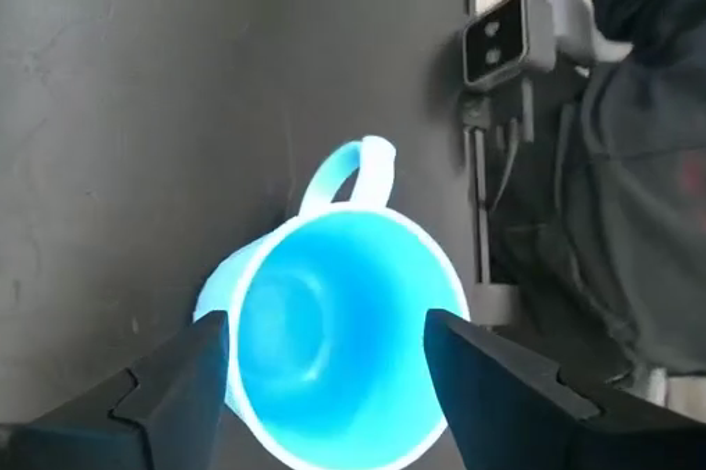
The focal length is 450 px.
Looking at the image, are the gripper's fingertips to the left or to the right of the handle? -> left
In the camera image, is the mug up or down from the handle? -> down
